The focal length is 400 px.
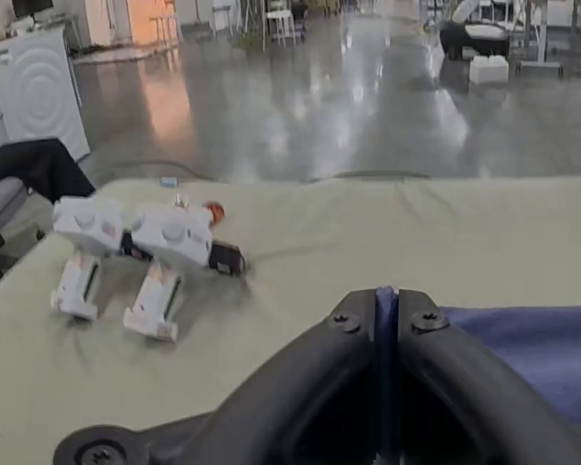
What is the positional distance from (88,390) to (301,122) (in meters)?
2.339

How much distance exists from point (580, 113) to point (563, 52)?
1.884 metres

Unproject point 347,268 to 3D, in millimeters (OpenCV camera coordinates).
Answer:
(97, 64, 706)

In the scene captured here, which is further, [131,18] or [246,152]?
[131,18]

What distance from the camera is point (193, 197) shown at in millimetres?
975

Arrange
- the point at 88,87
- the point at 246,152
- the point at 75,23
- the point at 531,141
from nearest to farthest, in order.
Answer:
the point at 531,141 → the point at 246,152 → the point at 88,87 → the point at 75,23

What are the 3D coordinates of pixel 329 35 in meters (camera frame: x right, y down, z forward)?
(0.462, -2.690, 5.040)

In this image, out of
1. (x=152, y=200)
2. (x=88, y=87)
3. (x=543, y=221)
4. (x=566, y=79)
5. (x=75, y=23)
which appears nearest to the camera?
(x=543, y=221)

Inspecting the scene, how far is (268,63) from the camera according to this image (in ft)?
13.590

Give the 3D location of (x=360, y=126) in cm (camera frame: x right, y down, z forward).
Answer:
(43.8, -67.1, 246.7)

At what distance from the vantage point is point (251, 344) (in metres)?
0.605

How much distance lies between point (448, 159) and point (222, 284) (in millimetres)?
1598

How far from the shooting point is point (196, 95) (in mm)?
3481

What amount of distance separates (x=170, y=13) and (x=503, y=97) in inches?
228.42

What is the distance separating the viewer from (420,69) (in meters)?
3.324

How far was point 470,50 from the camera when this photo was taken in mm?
3222

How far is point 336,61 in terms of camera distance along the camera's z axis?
392.1cm

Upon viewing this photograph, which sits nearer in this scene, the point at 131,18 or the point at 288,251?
the point at 288,251

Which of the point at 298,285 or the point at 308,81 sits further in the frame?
the point at 308,81

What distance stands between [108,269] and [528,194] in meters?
0.898

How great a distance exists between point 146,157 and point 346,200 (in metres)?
1.967

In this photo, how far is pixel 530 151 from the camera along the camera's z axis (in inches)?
73.43

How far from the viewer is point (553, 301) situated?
0.540m
